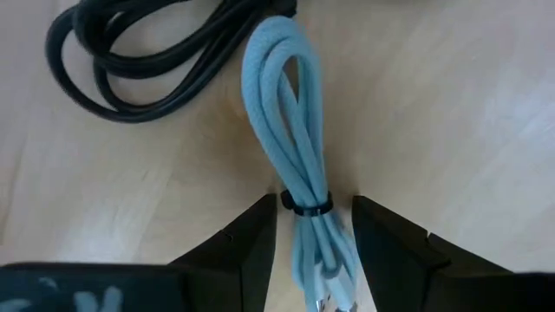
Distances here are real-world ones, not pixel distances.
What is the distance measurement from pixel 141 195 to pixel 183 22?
0.203ft

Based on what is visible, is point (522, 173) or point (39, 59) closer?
point (39, 59)

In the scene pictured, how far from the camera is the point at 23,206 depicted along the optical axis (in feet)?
0.335

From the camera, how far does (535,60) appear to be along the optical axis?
0.301ft

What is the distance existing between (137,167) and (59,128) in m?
0.027

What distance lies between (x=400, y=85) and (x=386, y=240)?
0.051 m

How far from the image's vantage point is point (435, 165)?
0.342 ft

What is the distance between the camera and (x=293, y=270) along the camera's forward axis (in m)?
0.111

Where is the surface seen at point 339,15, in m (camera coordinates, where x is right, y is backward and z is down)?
(0.018, -0.084, -0.043)

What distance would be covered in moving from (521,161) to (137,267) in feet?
0.429

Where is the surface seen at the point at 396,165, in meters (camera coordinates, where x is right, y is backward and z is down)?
(0.043, -0.103, 0.002)

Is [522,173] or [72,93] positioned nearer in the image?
[72,93]

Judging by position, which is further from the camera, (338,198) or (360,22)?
(338,198)

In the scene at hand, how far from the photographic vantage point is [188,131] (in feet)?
0.311

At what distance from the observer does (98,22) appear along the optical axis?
0.078 m

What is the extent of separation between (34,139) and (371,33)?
11.6cm

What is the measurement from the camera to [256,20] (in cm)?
8.3

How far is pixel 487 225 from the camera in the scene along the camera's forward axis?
115mm

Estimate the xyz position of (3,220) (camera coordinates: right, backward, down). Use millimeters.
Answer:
(-103, -104, 23)

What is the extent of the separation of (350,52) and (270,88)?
2.9 cm

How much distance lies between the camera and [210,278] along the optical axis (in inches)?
1.74
